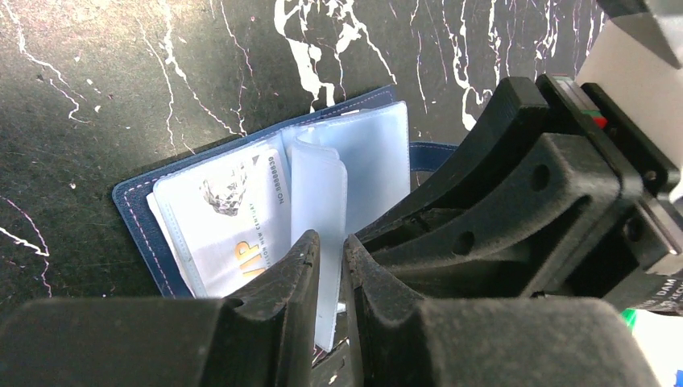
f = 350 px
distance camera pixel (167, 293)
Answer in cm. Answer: around 15.0 centimeters
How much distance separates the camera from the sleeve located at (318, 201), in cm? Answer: around 15.3 centimeters
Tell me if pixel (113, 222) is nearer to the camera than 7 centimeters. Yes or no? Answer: no
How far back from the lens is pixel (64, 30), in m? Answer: around 0.114 meters
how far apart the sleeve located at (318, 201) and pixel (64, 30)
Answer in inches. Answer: around 4.2 inches
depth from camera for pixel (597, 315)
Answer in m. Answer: around 0.032 meters
